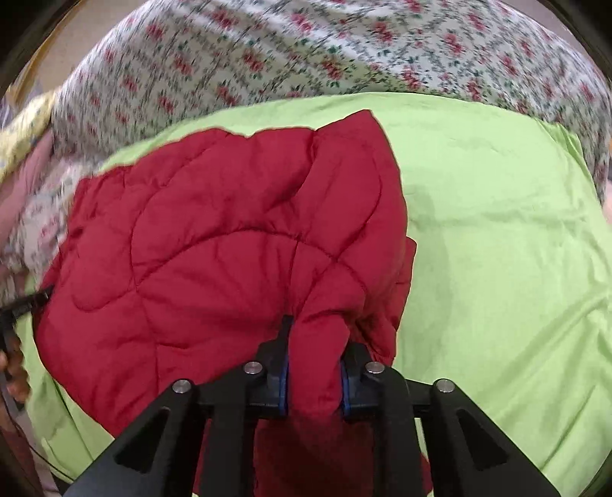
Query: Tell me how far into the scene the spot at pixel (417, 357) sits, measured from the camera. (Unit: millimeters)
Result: 147 mm
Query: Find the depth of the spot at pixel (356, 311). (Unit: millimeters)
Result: 92 mm
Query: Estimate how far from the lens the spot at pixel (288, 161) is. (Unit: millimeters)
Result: 150 mm
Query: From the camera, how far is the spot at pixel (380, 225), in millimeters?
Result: 108 mm
